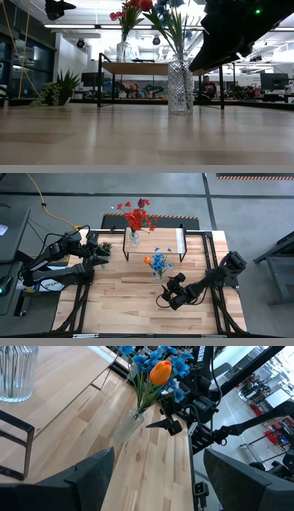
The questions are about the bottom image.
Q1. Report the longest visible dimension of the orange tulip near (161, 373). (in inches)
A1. Roughly 1.8 inches

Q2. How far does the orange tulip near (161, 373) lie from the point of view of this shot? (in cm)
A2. Roughly 26.0 centimetres

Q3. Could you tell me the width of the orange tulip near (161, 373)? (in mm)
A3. Roughly 33 millimetres

